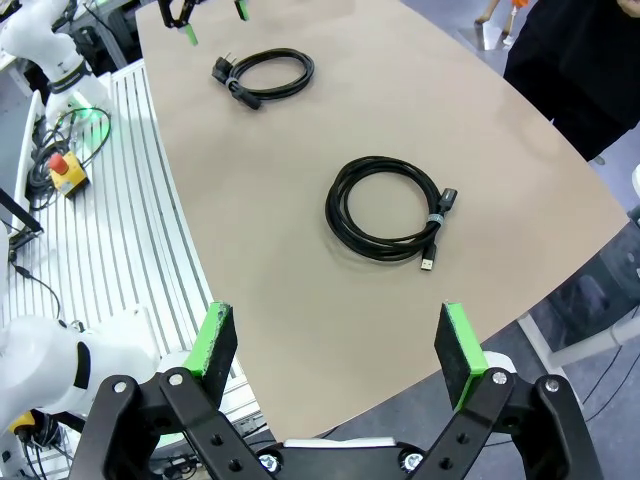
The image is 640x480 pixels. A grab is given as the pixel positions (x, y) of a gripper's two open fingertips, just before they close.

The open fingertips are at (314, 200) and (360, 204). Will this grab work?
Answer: Yes

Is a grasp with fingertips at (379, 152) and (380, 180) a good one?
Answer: Yes

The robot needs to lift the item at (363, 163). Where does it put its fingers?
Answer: [[419, 219], [448, 229]]

